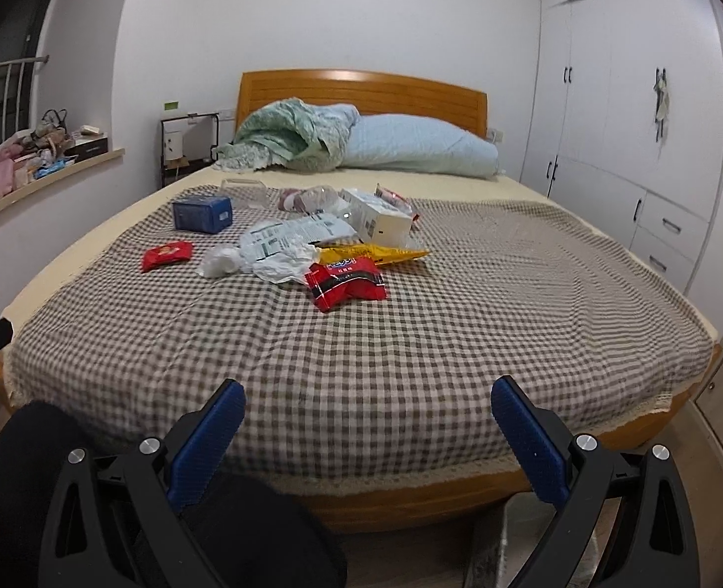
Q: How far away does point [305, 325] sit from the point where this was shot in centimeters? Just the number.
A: 32.3
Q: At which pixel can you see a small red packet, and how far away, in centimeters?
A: [167, 255], 41.9 centimeters
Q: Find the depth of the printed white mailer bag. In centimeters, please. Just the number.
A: 44.3
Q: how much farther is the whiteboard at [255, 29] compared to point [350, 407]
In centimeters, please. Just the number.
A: not in frame
